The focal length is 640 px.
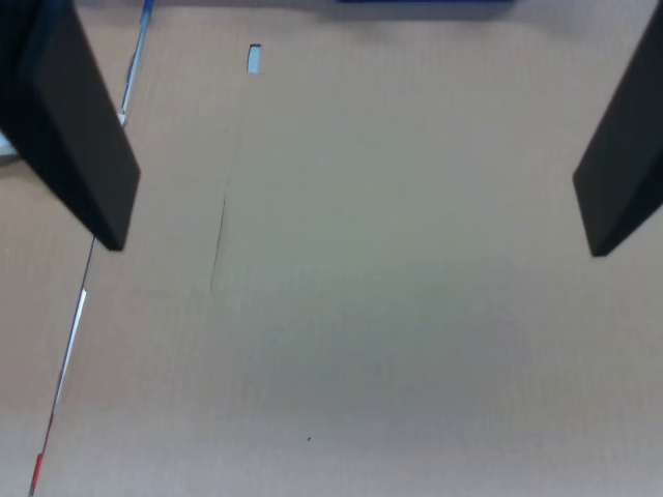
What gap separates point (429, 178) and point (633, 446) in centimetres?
19.2

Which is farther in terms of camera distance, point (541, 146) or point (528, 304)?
point (541, 146)

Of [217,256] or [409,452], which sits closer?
[409,452]

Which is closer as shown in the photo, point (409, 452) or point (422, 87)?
point (409, 452)

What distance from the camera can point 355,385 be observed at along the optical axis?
1.136ft

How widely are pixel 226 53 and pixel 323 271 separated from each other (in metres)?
0.190

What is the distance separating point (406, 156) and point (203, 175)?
133mm

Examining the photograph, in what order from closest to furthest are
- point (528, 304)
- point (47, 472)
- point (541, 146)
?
1. point (47, 472)
2. point (528, 304)
3. point (541, 146)

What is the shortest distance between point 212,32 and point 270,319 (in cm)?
23.3

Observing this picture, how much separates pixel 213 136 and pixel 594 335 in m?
0.266

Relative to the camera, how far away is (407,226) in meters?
0.396

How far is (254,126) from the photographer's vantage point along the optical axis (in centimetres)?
43.2

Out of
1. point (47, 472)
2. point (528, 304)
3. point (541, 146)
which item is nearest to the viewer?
point (47, 472)

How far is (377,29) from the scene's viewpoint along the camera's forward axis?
47.8 cm

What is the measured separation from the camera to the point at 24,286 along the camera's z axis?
14.63 inches

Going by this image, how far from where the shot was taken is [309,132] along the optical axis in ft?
1.412

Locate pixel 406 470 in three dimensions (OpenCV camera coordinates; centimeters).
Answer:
(3.7, 11.3, 32.6)

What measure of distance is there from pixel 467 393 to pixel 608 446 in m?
0.075

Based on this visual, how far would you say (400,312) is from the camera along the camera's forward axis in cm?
36.8

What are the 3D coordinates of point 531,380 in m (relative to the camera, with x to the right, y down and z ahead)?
(0.107, 0.073, 0.350)

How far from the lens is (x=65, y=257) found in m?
0.381

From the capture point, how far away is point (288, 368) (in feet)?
1.149

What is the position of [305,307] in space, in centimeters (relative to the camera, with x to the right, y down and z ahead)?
(-1.7, 3.5, 36.8)
